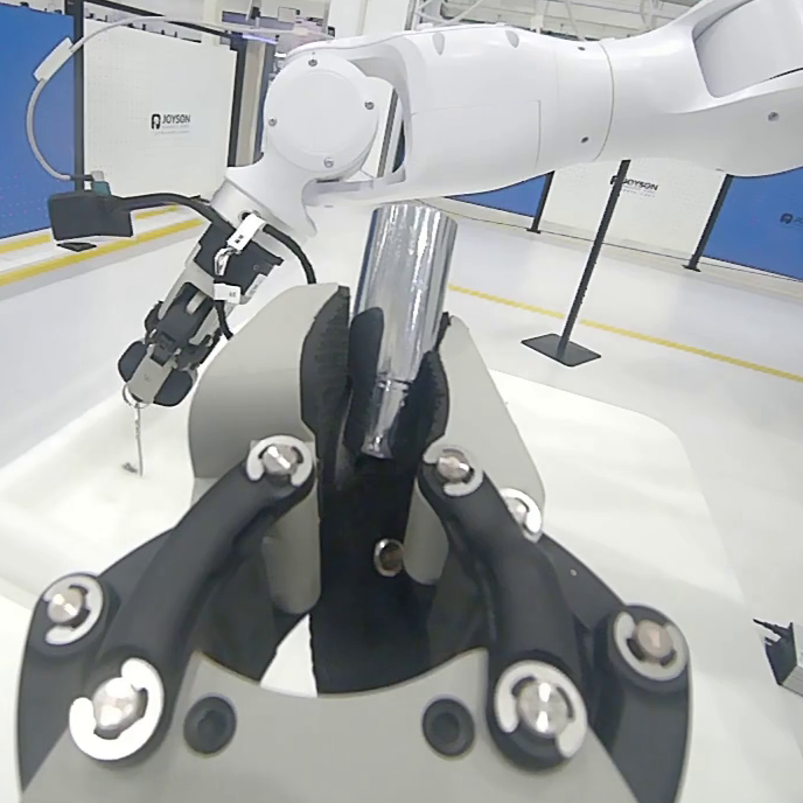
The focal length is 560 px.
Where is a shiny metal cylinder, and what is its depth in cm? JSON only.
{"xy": [407, 252], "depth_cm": 12.2}
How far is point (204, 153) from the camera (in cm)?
368.5
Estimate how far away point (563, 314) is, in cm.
312.2
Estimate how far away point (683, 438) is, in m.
2.054
